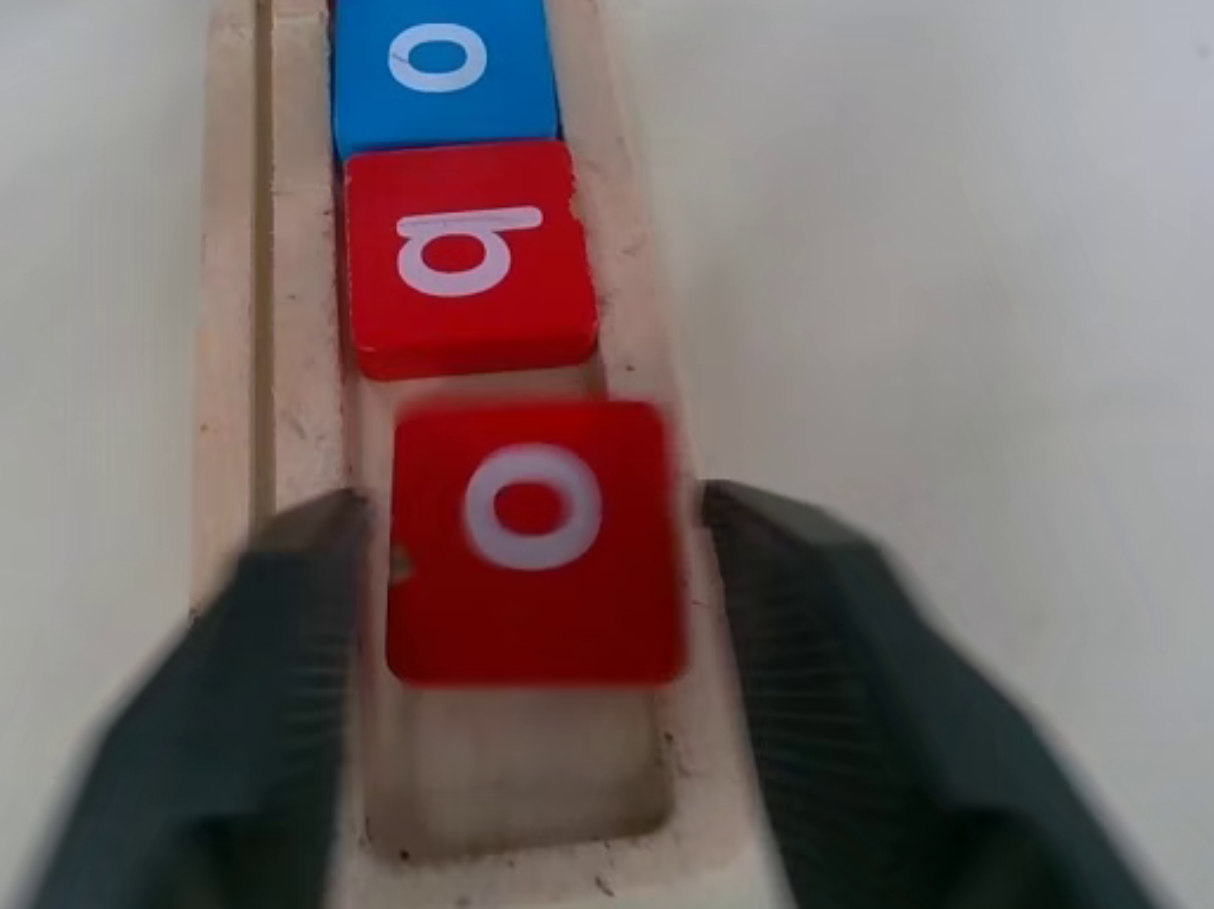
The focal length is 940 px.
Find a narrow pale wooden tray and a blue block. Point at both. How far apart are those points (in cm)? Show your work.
Narrow pale wooden tray: pixel (490, 799), depth ~ 9.4 cm
Blue block: pixel (442, 62), depth ~ 12.3 cm
Gap across the image ~ 8.6 cm
Depth gap = 12.3 - 9.4 = 2.9 cm
Total distance = sqrt(gap across the image**2 + depth gap**2) = sqrt(8.6**2 + 2.9**2) = 9.1 cm
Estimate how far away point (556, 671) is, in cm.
9.3
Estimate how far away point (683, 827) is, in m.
0.091
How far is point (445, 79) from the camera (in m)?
0.121
